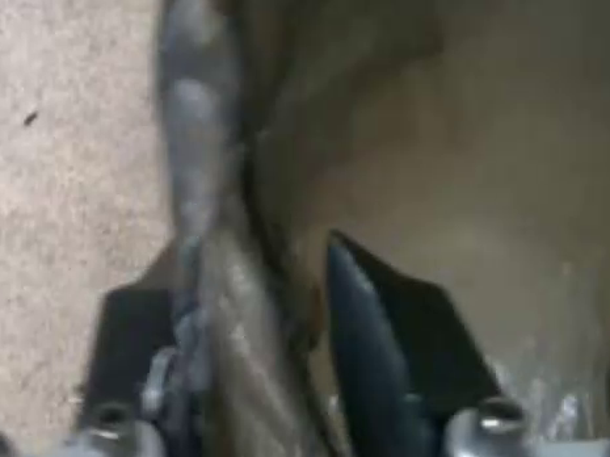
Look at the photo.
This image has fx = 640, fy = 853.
Operator: Estimate the camera's range to point [102, 158].
Robot: Around 39.4 cm.
Operator: How much is the distance from point [41, 227] to point [102, 158]?
Robot: Just about 5.1 cm.
Operator: Straight-line distance, point [104, 21] to point [81, 13]?
Robot: Roughly 1.7 cm.
Operator: What's the range from the camera to point [41, 227]?
Robot: 36.9 cm from the camera.
Operator: depth from camera for point [80, 293]
Robot: Roughly 35.5 cm.
Operator: In the actual world, point [80, 293] is how far from point [19, 275]?
Robot: 3.9 cm
